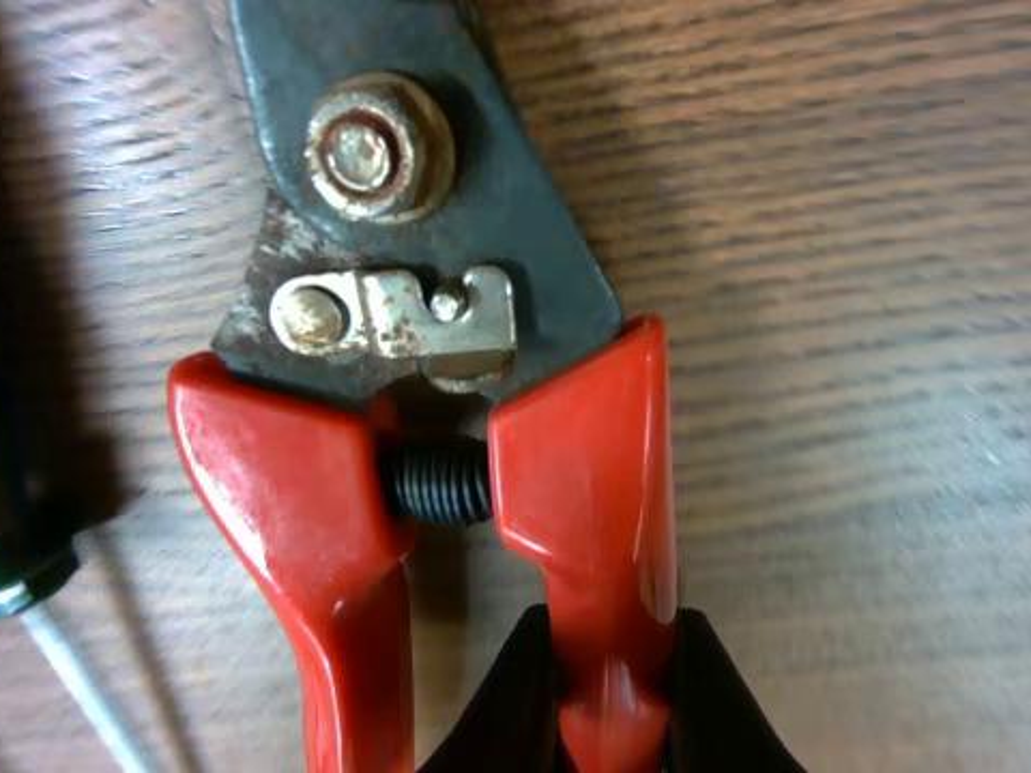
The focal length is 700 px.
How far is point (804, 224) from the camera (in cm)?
7.7
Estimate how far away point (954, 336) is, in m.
0.08
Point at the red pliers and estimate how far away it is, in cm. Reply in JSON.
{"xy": [428, 297], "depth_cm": 6.5}
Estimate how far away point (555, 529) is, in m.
0.07
